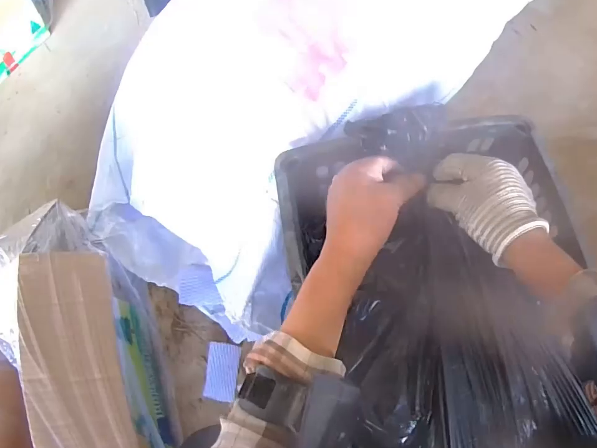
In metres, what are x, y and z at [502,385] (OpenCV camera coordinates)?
(0.184, 0.149, 0.295)

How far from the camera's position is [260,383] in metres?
0.257

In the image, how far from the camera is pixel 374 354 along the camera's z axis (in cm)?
37.7

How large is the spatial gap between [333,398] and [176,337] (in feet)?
1.791

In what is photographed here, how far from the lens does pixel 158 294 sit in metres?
0.728

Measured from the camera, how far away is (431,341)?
335 mm

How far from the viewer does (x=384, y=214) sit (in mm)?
312

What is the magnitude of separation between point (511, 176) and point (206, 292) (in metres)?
0.561

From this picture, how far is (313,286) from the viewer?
292mm

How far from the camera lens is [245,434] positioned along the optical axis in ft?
0.770

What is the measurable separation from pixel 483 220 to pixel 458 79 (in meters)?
0.474

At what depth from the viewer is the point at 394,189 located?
12.63 inches

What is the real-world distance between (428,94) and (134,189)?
48.3 cm

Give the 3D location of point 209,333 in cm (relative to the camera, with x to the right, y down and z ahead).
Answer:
(-17.4, 19.4, 69.0)

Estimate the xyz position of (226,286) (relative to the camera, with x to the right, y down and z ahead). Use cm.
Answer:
(-10.5, 8.4, 53.5)

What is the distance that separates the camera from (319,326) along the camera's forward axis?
290 mm
